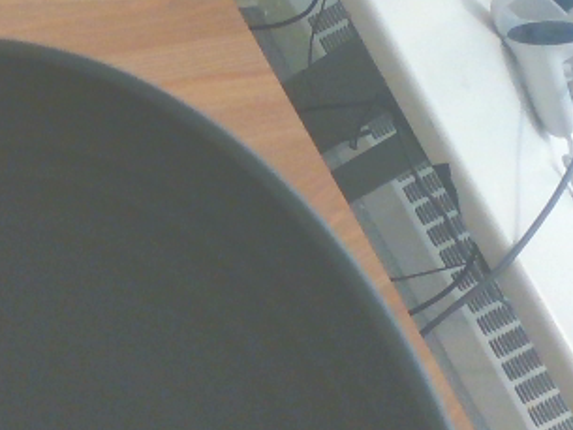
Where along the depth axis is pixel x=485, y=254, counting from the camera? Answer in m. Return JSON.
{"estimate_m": 0.799}

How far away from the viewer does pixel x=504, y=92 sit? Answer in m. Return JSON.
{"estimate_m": 0.946}

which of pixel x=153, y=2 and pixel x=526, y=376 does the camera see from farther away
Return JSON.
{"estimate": "pixel x=526, y=376"}

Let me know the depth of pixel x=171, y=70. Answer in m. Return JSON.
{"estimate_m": 0.551}

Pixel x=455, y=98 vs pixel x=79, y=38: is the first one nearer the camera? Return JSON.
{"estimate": false}

